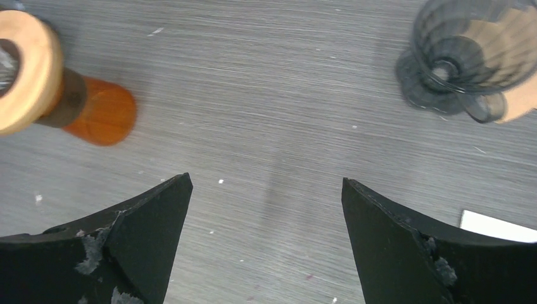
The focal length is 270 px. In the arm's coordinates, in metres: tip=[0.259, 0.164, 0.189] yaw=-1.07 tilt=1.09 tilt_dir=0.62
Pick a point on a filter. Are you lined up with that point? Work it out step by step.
Filter: at (468, 59)
Spot straight below the gripper: (301, 196)
Error right in the picture: about 0.179 m
Error up in the picture: about 0.136 m
Picture right, in the arm's axes = (cos(yaw), sin(yaw)) = (cos(-1.07), sin(-1.07)) = (0.480, -0.877)
Picture up, in the arm's axes = (-sin(yaw), cos(yaw)) = (0.877, 0.480)
Move = error right * picture right + error up * picture up = 0.179 * (0.480, -0.877) + 0.136 * (0.877, 0.480) = (0.205, -0.092) m
Target = tip + move = (0.259, 0.164) + (0.205, -0.092) = (0.464, 0.072) m
Distance to move = sqrt(0.205^2 + (-0.092)^2) = 0.225 m
Lined up (within 0.02 m)? 0.225 >= 0.02, so no
